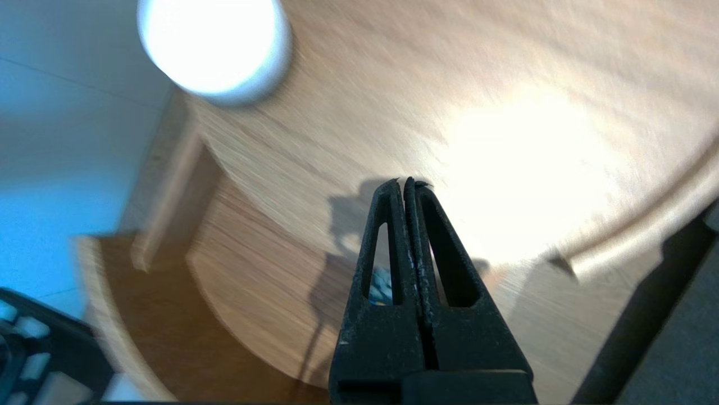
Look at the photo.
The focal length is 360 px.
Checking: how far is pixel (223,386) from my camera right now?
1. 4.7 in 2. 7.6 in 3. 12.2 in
3

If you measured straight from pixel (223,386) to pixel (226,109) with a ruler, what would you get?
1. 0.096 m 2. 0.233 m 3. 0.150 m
2

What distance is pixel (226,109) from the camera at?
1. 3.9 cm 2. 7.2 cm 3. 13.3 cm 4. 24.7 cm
4

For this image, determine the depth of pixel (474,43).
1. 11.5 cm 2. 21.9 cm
2

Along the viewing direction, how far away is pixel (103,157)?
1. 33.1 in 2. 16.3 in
1

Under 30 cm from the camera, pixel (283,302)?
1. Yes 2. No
2

